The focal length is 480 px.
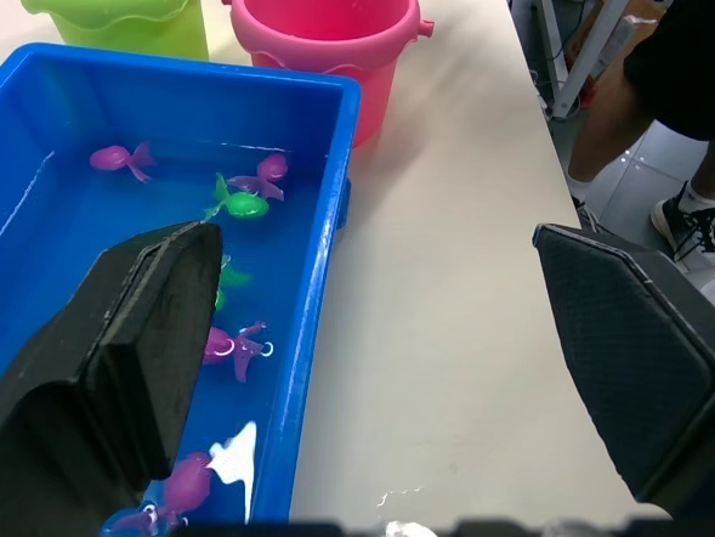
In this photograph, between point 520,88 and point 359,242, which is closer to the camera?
point 359,242

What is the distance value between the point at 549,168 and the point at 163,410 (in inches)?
13.13

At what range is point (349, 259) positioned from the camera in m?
0.275

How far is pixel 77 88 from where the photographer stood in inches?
10.58

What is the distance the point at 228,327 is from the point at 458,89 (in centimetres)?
27.2

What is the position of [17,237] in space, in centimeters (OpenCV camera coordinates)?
(-18.4, -1.7, 25.3)

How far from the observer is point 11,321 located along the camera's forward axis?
9.28 inches

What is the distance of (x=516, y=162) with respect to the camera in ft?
1.128

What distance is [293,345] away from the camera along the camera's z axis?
0.173 meters

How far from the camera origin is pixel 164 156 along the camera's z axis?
30.0 centimetres

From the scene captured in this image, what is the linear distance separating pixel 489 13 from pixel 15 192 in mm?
425

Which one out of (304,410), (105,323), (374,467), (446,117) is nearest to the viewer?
(105,323)

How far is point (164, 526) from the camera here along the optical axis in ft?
0.594

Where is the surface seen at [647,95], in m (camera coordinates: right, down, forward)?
(0.546, -0.325, 0.884)

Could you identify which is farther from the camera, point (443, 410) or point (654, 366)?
point (443, 410)

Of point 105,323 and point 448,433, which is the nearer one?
point 105,323

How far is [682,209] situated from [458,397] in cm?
121.9

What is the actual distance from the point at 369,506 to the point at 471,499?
4.7 cm

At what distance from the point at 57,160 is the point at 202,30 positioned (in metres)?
0.130

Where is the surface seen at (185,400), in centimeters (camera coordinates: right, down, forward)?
(-2.7, 2.1, 7.6)

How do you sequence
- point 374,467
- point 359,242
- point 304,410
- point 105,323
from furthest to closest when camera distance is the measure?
point 359,242 → point 374,467 → point 304,410 → point 105,323

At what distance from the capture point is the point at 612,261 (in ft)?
0.243

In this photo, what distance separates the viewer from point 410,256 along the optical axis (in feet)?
0.941
